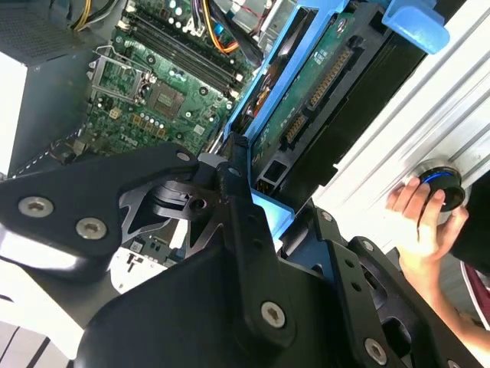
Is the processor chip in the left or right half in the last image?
left
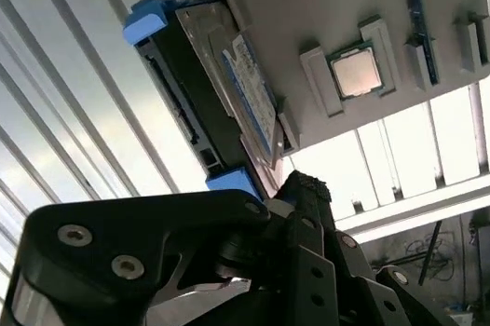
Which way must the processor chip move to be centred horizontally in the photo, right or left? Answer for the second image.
left
